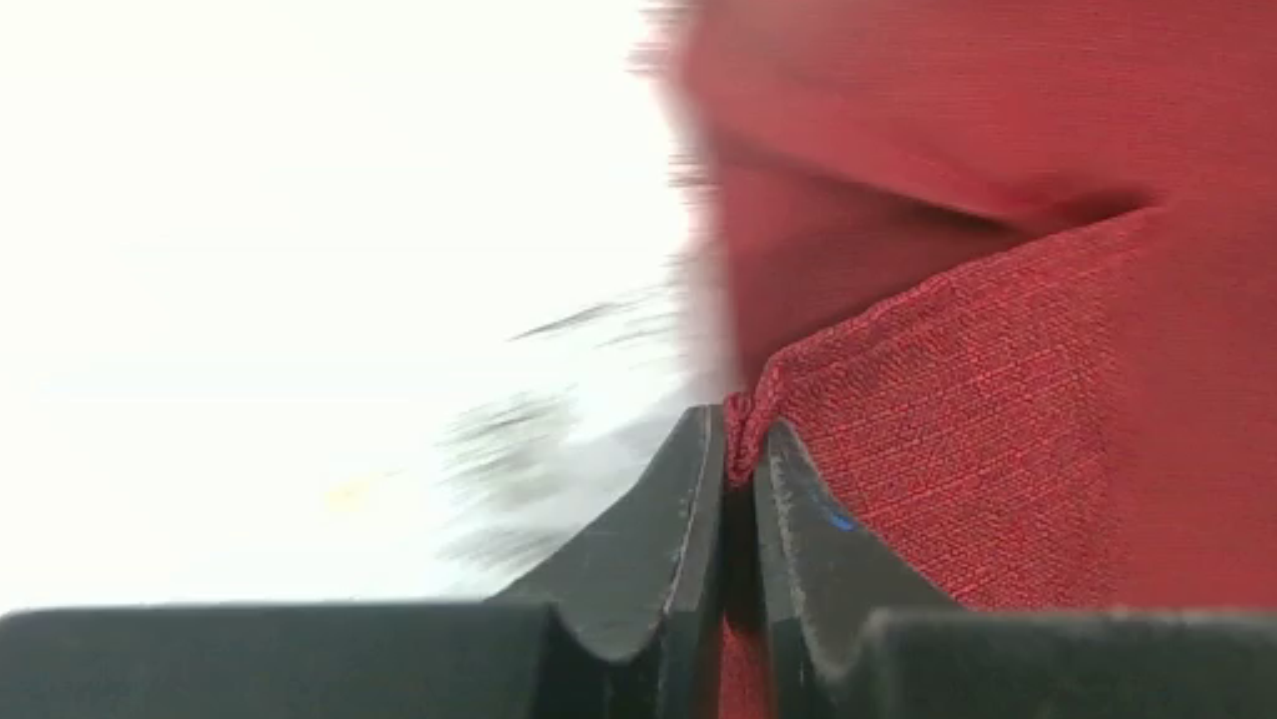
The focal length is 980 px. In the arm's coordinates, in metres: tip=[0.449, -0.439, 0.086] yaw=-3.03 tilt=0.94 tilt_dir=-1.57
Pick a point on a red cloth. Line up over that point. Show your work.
Red cloth: pixel (1203, 123)
Spot straight below the gripper: (704, 423)
Gap right in the image ≈ 0.104 m
Gap up in the image ≈ 0.064 m
Image right, in the arm's axes = (cos(yaw), sin(yaw)) = (cos(-3.03), sin(-3.03)) = (-0.994, -0.111)
Image up, in the arm's axes = (-sin(yaw), cos(yaw)) = (0.111, -0.994)
Move = gap right × image right + gap up × image up = 0.104 × (-0.994, -0.111) + 0.064 × (0.111, -0.994) = (-0.096, -0.075) m
New position = tip + move = (0.449, -0.439) + (-0.096, -0.075) = (0.353, -0.514) m
Distance to move = √((-0.096)² + (-0.075)²) = 0.122 m
Lined up already (within 0.02 m)? 0.122 ≥ 0.02, so no
